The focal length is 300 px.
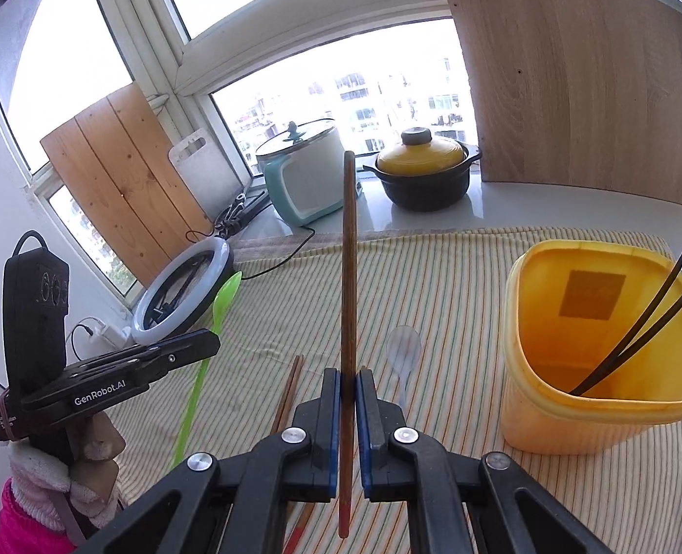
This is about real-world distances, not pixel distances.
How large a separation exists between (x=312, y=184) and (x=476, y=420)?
434 millimetres

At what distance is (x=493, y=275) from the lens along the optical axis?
0.330 m

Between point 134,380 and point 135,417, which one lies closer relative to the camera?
point 134,380

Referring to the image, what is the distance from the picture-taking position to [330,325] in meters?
0.357

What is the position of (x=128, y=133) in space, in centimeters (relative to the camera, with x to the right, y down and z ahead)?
(-45.7, -32.0, 47.7)

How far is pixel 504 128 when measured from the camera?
40.8cm

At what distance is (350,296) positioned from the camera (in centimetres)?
12.3

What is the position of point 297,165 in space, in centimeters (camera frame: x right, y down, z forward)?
(-7.1, -18.7, 47.3)

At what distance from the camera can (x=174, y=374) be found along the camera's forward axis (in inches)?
14.95

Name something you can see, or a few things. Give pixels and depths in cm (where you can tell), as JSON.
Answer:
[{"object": "yellow plastic holder", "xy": [603, 349]}, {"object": "clear spoon", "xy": [403, 349]}, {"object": "pink sleeve", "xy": [20, 541]}, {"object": "brown wooden chopstick", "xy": [348, 261], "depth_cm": 12.5}]

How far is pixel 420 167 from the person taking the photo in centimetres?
41.8

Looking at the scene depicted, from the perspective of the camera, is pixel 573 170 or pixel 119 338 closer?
pixel 573 170

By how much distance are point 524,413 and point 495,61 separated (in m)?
0.483

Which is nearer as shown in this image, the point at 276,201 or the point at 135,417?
the point at 135,417

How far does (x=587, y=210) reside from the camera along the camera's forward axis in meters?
0.356

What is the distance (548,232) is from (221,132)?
30.01 inches

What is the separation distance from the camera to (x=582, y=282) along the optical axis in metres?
0.165

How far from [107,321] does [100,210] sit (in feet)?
0.729
